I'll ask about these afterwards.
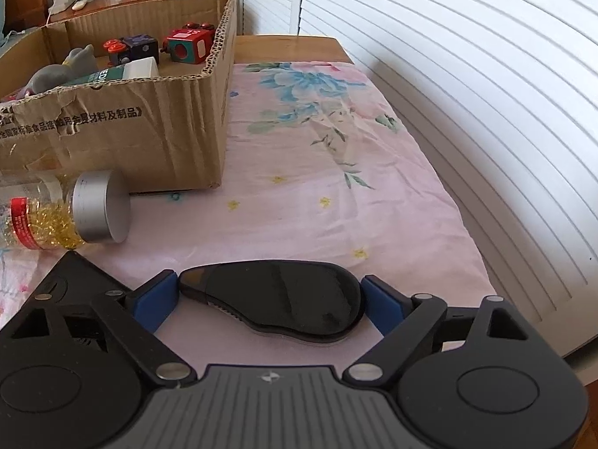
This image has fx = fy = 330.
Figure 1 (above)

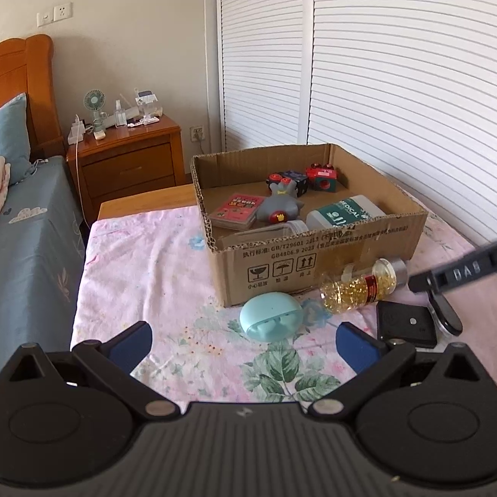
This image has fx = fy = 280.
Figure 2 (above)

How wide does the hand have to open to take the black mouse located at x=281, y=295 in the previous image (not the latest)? Approximately 2.9 cm.
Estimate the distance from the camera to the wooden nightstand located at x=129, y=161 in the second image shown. Looks like 95.8 cm.
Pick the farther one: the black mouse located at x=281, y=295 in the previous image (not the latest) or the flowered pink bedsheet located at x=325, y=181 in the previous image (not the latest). The flowered pink bedsheet is deeper.
